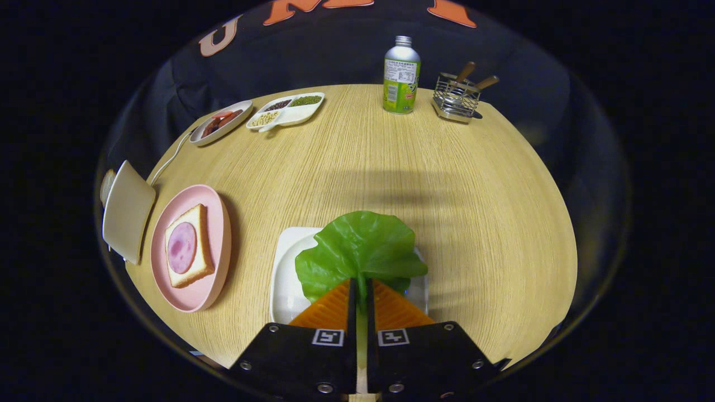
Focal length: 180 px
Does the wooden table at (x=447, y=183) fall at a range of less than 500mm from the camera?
yes
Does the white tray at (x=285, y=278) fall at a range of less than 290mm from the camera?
yes
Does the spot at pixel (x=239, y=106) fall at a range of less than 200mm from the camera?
no
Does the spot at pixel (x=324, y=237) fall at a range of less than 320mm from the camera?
yes
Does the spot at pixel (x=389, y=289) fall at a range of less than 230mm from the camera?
yes
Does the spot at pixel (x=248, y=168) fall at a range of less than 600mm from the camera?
yes
